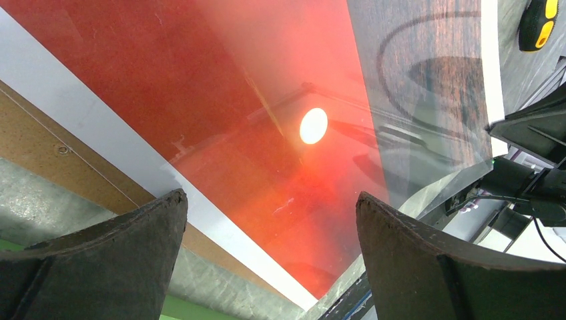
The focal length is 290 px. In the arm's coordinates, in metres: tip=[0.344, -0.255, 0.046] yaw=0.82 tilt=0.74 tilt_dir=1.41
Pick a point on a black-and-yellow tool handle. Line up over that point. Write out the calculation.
Black-and-yellow tool handle: pixel (537, 23)
Going straight down, the gripper lands at: (242, 172)
Error right in the image ~ 0.365 m
Error up in the image ~ 0.072 m
Image right, in the arm's axes = (cos(yaw), sin(yaw)) = (cos(0.82), sin(0.82)) = (0.682, 0.731)
Image up, in the arm's axes = (-sin(yaw), cos(yaw)) = (-0.731, 0.682)
Move = error right * image right + error up * image up = 0.365 * (0.682, 0.731) + 0.072 * (-0.731, 0.682) = (0.196, 0.316) m
Target = tip + move = (0.344, -0.255) + (0.196, 0.316) = (0.540, 0.061) m
Length of the move = sqrt(0.196**2 + 0.316**2) = 0.372 m
Already lined up (within 0.02 m)? 0.372 >= 0.02, so no
